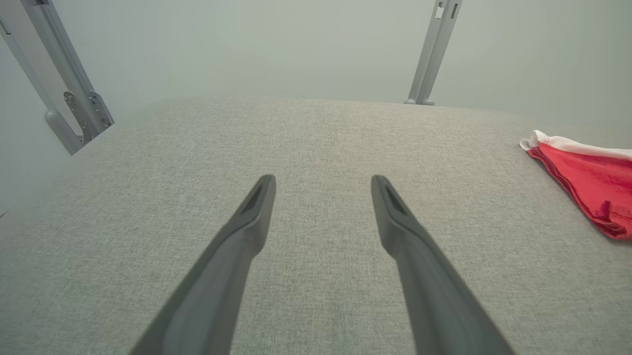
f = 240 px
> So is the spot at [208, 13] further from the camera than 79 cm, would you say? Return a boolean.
false
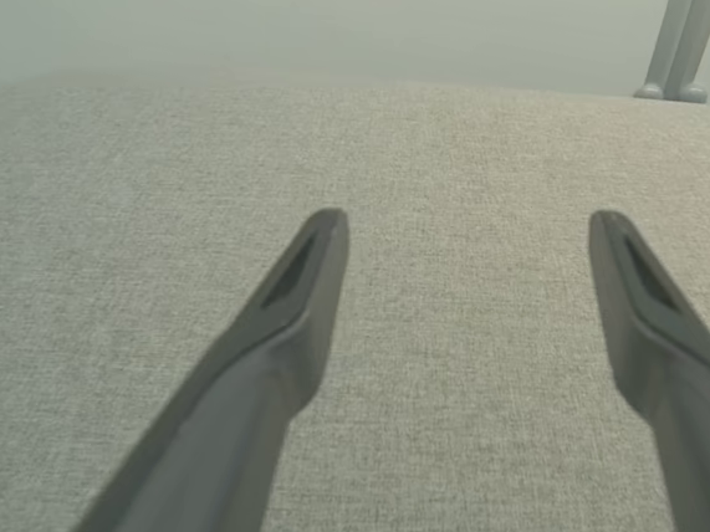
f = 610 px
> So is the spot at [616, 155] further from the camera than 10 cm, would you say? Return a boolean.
true
